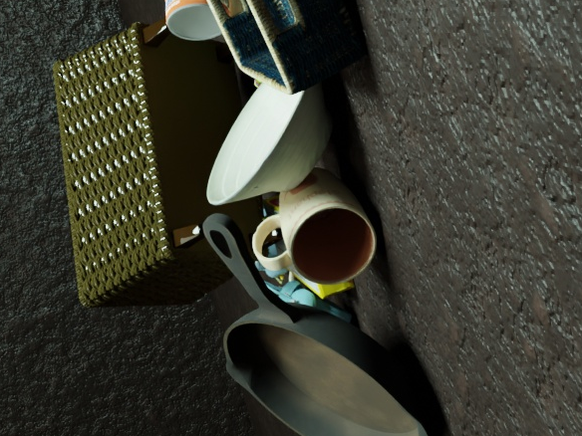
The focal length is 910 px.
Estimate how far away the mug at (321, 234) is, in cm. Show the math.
Edge pixels: (264, 268), (353, 195)
Actual size: about 11.0 cm
Size in pixels = sqrt((353 - 264)^2 + (268 - 195)^2) = 115 px
Depth = focal length * actual size / size in pixels = 910 * 11.0 / 115 = 87.0 cm
